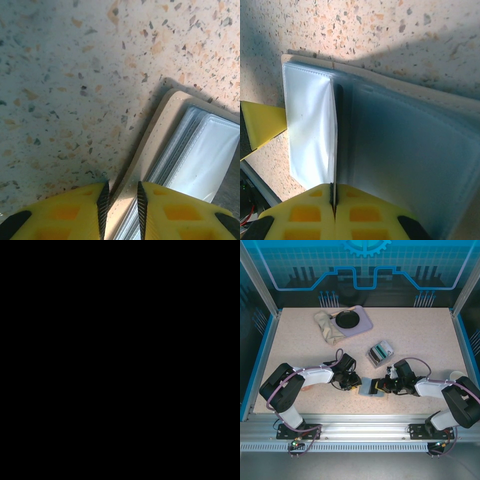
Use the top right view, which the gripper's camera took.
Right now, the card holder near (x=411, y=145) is 42 millimetres from the gripper tips.
